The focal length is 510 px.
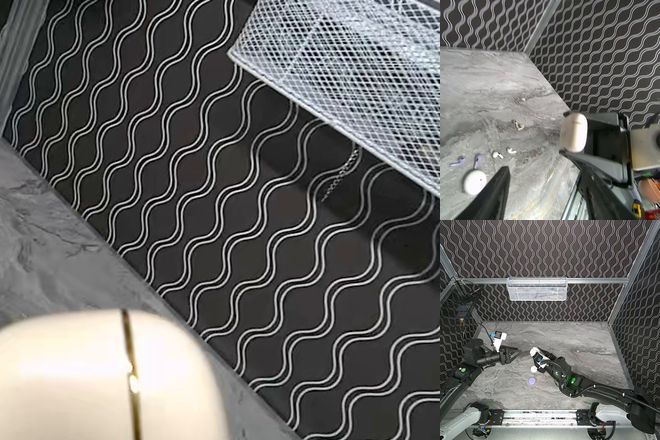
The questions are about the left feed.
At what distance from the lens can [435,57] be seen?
0.493 meters

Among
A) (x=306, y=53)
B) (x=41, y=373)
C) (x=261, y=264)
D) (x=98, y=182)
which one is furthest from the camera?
(x=98, y=182)

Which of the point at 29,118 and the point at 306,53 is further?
the point at 29,118

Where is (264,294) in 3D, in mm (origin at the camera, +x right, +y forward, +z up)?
(46, 670, -87)

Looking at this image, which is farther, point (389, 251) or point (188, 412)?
point (389, 251)

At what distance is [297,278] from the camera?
65.2 centimetres

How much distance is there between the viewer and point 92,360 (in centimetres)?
7.2

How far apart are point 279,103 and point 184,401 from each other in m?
0.586

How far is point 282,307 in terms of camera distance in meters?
0.664

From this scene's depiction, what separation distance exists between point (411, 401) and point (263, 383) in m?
0.162

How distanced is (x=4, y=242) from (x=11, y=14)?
36.8cm

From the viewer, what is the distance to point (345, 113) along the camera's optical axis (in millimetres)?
468

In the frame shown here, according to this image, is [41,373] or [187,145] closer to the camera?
[41,373]

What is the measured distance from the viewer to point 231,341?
693mm

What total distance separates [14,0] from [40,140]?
8.20 inches

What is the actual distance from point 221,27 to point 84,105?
239 millimetres

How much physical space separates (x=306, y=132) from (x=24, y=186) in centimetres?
39.2

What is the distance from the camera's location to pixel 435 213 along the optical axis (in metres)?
0.590

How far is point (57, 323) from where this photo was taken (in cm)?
7.6

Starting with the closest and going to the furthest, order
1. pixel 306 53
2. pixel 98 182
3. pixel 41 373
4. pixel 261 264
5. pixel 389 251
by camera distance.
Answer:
pixel 41 373, pixel 306 53, pixel 389 251, pixel 261 264, pixel 98 182

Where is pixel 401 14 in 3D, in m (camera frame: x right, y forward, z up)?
(0.150, 0.491, 0.170)

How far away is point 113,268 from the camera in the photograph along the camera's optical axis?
0.674m

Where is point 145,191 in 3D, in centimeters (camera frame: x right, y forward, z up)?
(-11.3, 72.4, 3.9)
